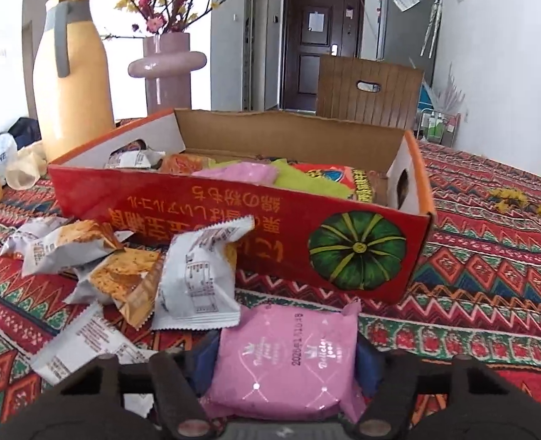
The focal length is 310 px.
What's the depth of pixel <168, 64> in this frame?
470 mm
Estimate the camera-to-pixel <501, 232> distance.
282 mm
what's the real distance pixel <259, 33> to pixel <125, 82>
1744 mm
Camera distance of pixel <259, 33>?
3430 mm
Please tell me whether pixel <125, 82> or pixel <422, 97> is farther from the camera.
pixel <125, 82>
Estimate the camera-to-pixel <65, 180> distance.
236 mm
